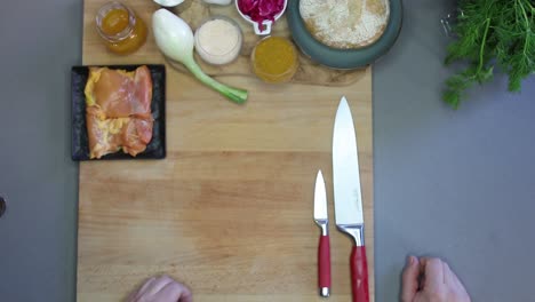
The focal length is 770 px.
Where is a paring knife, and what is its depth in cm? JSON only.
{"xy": [324, 236], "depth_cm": 120.4}
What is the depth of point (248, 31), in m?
1.242
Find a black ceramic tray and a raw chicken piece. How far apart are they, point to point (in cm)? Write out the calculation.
Black ceramic tray: at (156, 110), depth ≈ 122.4 cm
Raw chicken piece: at (118, 111), depth ≈ 121.4 cm
Gap in the image plane ≈ 5.8 cm
Depth gap = 122.4 - 121.4 = 1.0 cm
Distance = √(gap in the image plane² + depth gap²) = √(5.8² + 1.0²) = 5.9 cm
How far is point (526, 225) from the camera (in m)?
1.238
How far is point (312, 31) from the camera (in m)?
1.213
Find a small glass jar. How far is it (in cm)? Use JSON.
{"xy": [274, 60], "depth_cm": 119.5}
